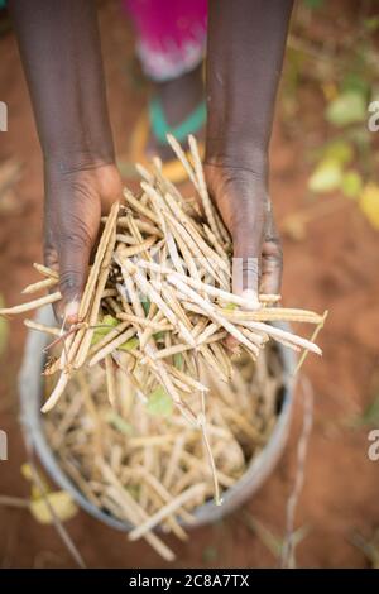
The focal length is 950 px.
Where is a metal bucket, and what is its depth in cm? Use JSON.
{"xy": [65, 483], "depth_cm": 105.3}
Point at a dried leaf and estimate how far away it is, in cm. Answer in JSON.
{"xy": [57, 504], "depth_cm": 111.5}
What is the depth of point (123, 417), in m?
1.136
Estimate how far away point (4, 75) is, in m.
1.525
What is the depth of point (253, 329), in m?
0.832
